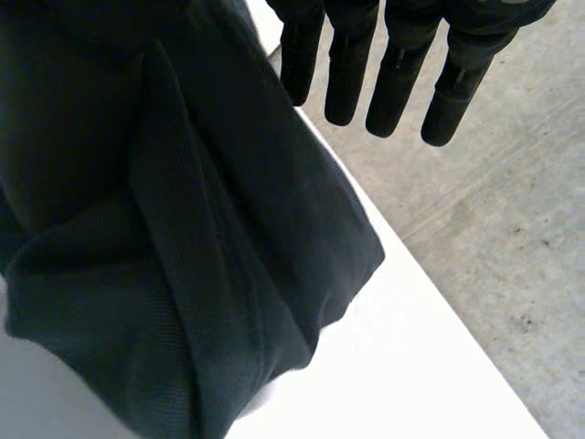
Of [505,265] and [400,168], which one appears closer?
[505,265]

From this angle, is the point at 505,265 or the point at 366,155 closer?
the point at 505,265

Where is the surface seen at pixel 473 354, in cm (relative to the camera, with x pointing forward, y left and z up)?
(45.0, -23.2, -17.4)

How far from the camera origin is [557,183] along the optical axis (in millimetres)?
530

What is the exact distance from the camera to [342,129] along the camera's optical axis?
75.5 cm

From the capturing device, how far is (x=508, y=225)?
1.819 ft

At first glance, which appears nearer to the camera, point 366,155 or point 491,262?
point 491,262

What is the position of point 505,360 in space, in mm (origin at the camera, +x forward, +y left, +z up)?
(524, -317, -212)

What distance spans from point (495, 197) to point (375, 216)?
0.192 m

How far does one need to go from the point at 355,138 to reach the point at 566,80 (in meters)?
0.350

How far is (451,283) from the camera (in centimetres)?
58.4

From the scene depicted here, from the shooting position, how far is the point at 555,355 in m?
0.493

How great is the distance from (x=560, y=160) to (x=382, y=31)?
0.421 m

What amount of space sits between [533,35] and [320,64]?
1.335ft

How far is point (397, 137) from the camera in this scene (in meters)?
0.684

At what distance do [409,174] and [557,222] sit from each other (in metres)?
0.236

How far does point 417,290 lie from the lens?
444 millimetres

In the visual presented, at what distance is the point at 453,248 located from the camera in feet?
1.944

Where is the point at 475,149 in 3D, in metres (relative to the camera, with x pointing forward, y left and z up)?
(0.602, -0.313, 0.113)

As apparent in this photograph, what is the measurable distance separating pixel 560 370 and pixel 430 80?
0.510m

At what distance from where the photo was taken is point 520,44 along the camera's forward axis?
593mm
